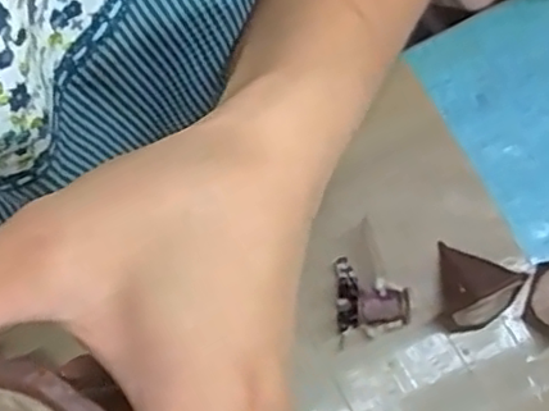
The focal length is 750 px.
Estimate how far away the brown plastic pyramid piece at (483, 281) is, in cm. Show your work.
Endpoints: (438, 277), (528, 277)
Physical span ≈ 6.4 cm
Span in pixels = 528 − 438 = 90 px
Depth = focal length × physical span / span in pixels = 750 × 6.4 / 90 = 53.3 cm
